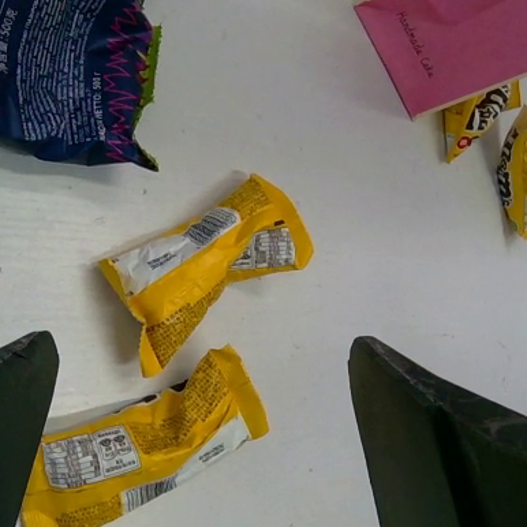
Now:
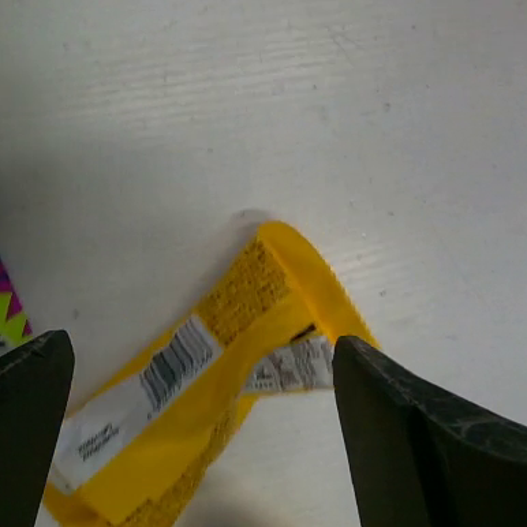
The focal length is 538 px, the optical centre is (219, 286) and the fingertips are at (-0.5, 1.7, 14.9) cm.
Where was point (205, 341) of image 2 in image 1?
[232, 214]
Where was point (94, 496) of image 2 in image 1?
[154, 295]
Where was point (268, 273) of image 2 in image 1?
[261, 191]
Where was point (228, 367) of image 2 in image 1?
[242, 231]
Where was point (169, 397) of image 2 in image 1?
[210, 240]
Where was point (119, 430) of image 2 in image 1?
[176, 255]
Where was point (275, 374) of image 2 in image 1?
[253, 254]
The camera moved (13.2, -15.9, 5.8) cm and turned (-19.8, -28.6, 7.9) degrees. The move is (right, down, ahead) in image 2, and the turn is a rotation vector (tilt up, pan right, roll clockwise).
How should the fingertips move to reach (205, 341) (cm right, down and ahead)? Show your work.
Same point in image 1: (232, 214)
Lens distortion: small
Corrected for the turn = (232, 214) rotated by (19.8, 28.6, -7.9) degrees = (524, -51)
Shift in y = -51 − 341 = -392 px
Pixels from centre = -51 − 286 = -337 px
Depth = (focal length × move down − pixels from centre × move ahead) ÷ shift = (538 × (-15.9) − (-337) × 5.8) ÷ (-392) = (-8554.2 − (-1954.6)) ÷ (-392) = -6599.6 ÷ (-392) = 16.8 cm
Right of the camera = (x − centre x) × depth ÷ focal length = (205 − 219) × 16.8 ÷ 538 = -0.4 cm
Down from the camera = (y − centre y) × depth ÷ focal length = (341 − 286) × 16.8 ÷ 538 = 1.7 cm
From the fingertips = (right, down, depth) − fingertips = (-0.4, 1.7, 16.8) − (-0.5, 1.7, 14.9) = (0.1, 0.0, 1.9) cm
Is that point where the fingertips would close? maybe
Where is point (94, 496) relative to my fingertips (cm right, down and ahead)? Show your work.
Same point in image 1: (154, 295)
Lens distortion: small
Corrected for the turn = (154, 295) rotated by (19.8, 28.6, -7.9) degrees = (427, 82)
Shift in y = 82 − 496 = -414 px
Pixels from centre = 82 − 286 = -204 px
Depth = (focal length × move down − pixels from centre × move ahead) ÷ shift = (538 × (-15.9) − (-204) × 5.8) ÷ (-414) = (-8554.2 − (-1183.2)) ÷ (-414) = -7371 ÷ (-414) = 17.8 cm
Right of the camera = (x − centre x) × depth ÷ focal length = (94 − 219) × 17.8 ÷ 538 = -4.1 cm
Down from the camera = (y − centre y) × depth ÷ focal length = (496 − 286) × 17.8 ÷ 538 = 6.9 cm
From the fingertips = (right, down, depth) − fingertips = (-4.1, 6.9, 17.8) − (-0.5, 1.7, 14.9) = (-3.6, 5.2, 2.9) cm
Is that point where the fingertips would close? no
